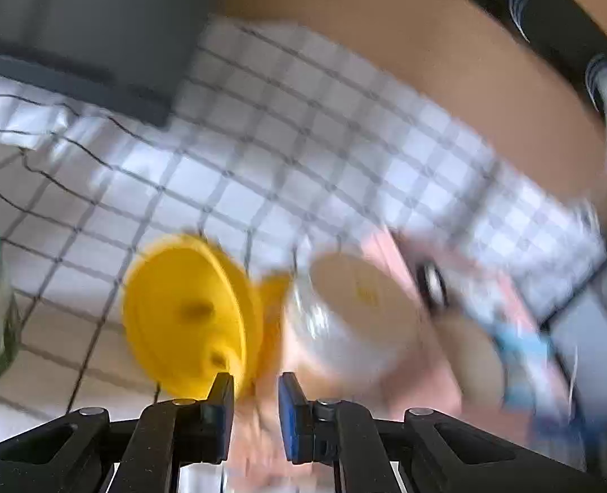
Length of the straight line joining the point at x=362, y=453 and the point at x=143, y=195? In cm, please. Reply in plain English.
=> Around 32.6 centimetres, point to point.
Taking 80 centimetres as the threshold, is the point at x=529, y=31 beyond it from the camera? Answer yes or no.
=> No.
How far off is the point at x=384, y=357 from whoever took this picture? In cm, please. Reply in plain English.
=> Roughly 21.4 centimetres.
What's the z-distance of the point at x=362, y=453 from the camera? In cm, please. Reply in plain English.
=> Close to 7.4 centimetres.
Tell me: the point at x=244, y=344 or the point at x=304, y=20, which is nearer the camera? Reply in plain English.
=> The point at x=244, y=344 sits closer.
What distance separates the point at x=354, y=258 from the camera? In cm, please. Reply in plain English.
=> I'd estimate 25.3 centimetres.
